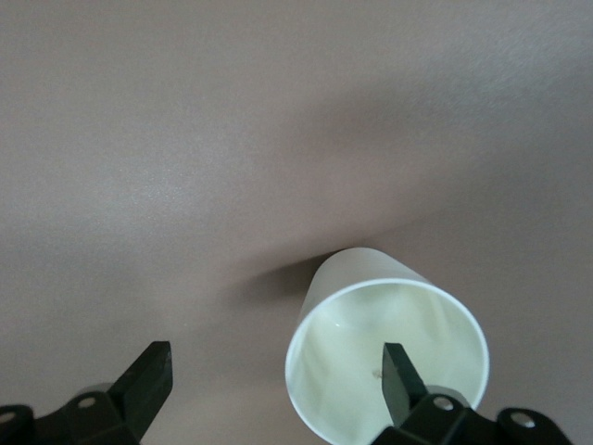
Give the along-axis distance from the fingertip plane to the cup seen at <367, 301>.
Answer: 2.2 inches.
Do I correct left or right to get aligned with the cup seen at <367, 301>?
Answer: Right.
